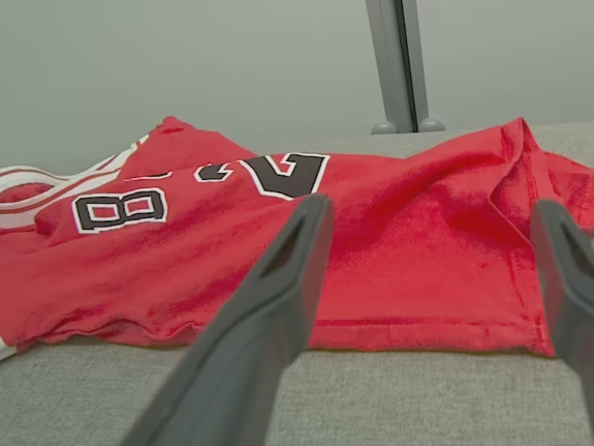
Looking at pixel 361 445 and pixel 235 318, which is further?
pixel 361 445

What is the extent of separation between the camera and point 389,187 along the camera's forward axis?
0.936 feet

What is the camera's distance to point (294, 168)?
1.070 ft

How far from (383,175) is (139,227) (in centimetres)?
14.1

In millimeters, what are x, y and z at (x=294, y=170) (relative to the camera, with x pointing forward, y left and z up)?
(325, 1, 33)

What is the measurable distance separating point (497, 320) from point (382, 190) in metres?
0.102

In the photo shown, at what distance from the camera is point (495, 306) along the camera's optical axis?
224mm

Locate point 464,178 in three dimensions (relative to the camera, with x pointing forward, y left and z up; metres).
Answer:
(0.273, -0.093, 0.025)

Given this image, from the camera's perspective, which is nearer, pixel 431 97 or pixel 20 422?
pixel 20 422

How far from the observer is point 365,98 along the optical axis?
720mm

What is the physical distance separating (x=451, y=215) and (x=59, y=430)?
0.677 feet

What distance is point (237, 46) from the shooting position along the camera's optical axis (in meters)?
0.738

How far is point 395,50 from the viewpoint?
2.198ft

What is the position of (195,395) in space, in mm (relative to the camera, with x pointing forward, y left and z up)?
(71, 12, -22)

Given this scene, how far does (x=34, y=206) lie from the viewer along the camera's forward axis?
1.305ft

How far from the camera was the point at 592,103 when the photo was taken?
60.8 centimetres

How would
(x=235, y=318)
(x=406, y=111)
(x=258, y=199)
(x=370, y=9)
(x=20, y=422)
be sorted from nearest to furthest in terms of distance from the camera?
(x=235, y=318)
(x=20, y=422)
(x=258, y=199)
(x=370, y=9)
(x=406, y=111)

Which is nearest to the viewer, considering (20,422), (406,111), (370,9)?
(20,422)

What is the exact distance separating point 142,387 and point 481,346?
0.156m

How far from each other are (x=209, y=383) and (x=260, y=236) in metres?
0.215

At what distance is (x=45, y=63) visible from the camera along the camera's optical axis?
33.85 inches

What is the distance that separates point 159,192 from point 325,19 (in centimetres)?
44.1

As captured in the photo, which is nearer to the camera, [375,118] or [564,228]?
[564,228]
